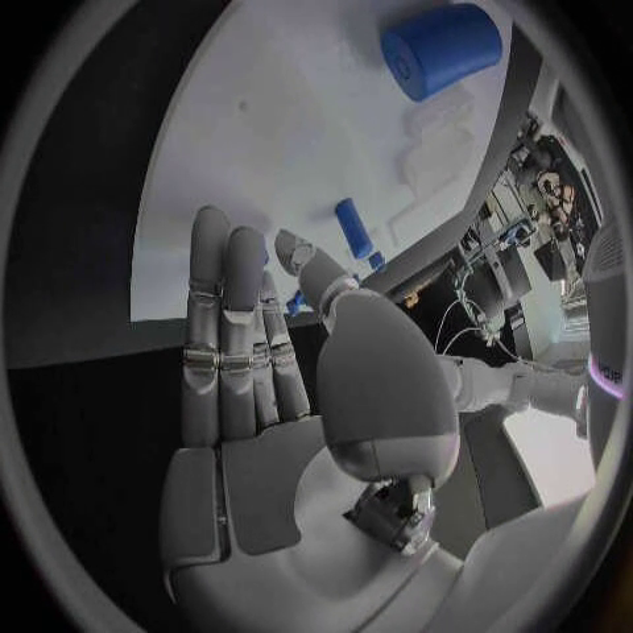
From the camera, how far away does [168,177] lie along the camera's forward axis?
0.192ft

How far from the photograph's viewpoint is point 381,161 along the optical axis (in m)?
0.114

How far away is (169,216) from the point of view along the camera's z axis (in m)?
0.076

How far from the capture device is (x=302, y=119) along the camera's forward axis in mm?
70

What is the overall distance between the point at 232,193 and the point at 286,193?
0.121 ft

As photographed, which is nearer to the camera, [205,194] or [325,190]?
[205,194]

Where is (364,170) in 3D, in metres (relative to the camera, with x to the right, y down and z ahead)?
(0.041, -0.091, 0.117)

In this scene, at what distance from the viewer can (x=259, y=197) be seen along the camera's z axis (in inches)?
3.98

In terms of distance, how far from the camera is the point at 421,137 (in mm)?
98

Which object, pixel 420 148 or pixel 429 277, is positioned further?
pixel 429 277

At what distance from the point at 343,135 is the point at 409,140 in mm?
62

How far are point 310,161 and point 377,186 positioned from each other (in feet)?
0.248

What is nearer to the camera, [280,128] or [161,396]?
[280,128]

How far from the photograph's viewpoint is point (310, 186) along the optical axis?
113 mm

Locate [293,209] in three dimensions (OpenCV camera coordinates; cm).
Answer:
(-1.4, -6.5, 12.4)

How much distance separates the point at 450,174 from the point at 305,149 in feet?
0.622

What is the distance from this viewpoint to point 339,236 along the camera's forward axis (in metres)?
0.186

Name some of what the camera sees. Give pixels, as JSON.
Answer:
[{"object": "blue cylinder", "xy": [441, 52]}]
